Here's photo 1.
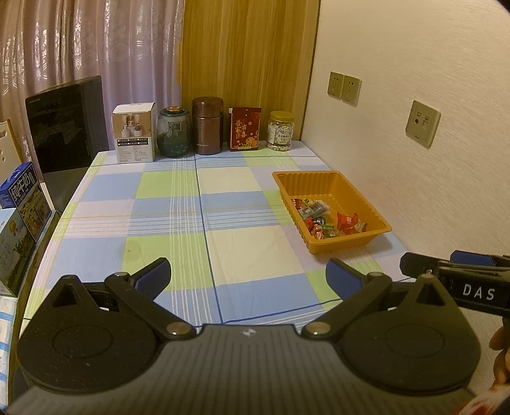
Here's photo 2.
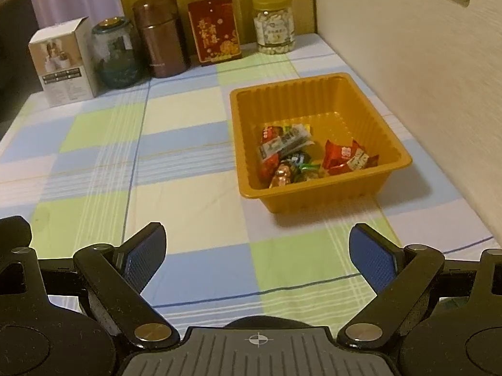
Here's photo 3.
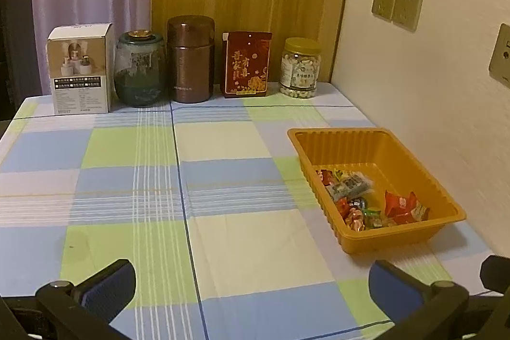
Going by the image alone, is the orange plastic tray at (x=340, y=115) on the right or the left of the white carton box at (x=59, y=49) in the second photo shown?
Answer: right
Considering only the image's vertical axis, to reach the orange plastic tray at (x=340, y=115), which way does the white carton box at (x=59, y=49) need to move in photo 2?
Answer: down
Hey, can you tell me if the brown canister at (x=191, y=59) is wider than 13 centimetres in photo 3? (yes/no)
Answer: no
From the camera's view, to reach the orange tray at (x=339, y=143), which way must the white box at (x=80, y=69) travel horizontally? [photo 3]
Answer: right
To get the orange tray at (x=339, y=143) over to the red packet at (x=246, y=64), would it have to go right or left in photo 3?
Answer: left
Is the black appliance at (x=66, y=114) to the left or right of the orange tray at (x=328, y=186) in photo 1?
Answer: left
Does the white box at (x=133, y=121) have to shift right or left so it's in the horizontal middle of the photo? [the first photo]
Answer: right
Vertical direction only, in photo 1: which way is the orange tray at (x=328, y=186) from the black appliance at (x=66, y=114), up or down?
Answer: down
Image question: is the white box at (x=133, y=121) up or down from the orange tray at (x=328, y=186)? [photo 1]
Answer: up
